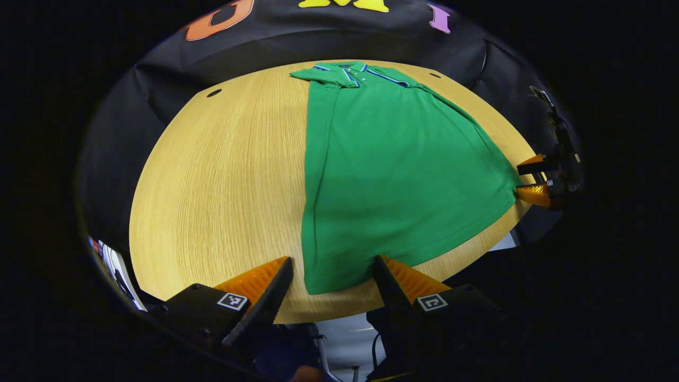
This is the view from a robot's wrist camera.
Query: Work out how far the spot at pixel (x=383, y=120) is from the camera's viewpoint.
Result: Approx. 0.225 m.
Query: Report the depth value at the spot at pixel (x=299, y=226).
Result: Approx. 0.152 m.
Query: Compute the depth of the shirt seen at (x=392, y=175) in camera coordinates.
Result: Approx. 0.177 m.
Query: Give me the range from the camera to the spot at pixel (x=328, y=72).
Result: Approx. 0.326 m.
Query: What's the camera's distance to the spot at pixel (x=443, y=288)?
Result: Approx. 0.078 m.
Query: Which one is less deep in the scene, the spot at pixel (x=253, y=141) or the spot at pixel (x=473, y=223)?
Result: The spot at pixel (x=473, y=223).
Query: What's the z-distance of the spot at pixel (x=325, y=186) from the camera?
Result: Approx. 0.169 m.
